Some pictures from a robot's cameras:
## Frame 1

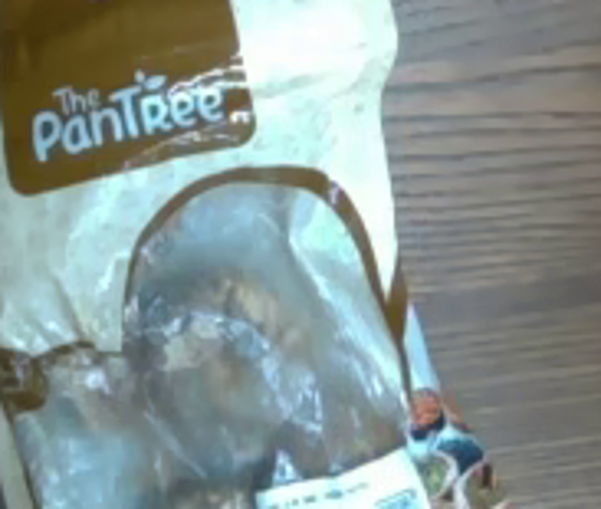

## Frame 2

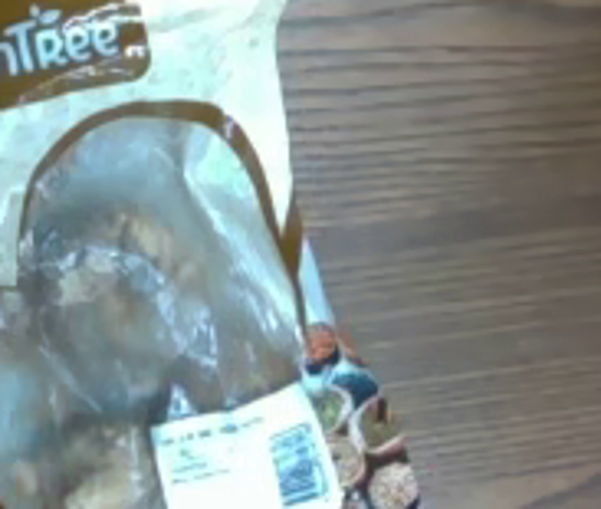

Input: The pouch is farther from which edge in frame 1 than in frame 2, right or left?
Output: left
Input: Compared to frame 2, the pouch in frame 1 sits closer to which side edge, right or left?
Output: right
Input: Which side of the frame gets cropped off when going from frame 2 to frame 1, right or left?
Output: right
